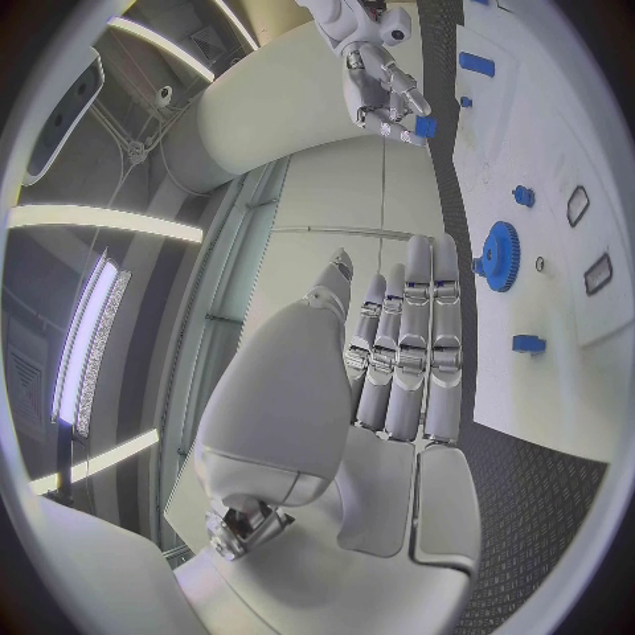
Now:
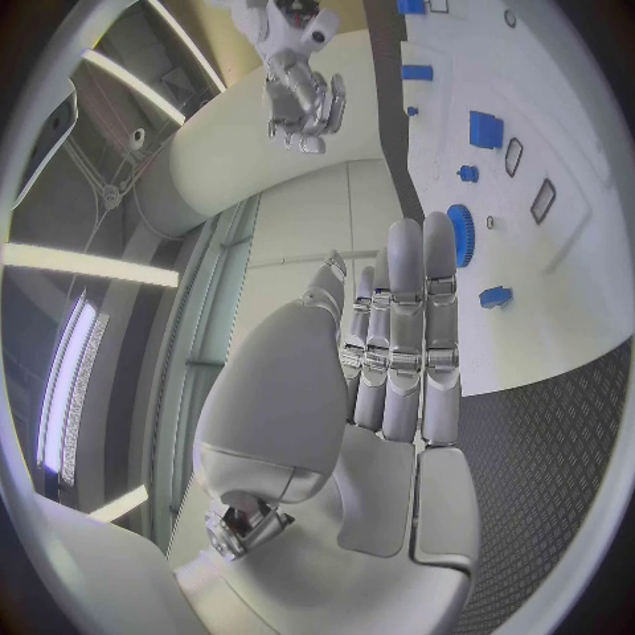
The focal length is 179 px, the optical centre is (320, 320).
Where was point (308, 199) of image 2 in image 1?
[341, 168]
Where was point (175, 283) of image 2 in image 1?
[199, 239]
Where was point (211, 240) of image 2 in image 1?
[237, 198]
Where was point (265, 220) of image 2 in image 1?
[294, 184]
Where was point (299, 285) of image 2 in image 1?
[321, 256]
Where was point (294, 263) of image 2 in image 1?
[320, 233]
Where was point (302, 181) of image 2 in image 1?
[335, 149]
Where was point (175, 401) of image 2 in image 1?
[192, 353]
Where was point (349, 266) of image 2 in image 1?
[377, 245]
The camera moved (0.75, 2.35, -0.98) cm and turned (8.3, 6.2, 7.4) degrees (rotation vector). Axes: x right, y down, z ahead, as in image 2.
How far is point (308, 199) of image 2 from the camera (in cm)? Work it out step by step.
Match in image 1: (341, 168)
Lens distortion: too large to triangulate
Depth ≈ 127.8 cm
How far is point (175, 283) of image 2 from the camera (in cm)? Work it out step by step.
Match in image 1: (199, 239)
Lens distortion: too large to triangulate
Depth ≈ 124.4 cm
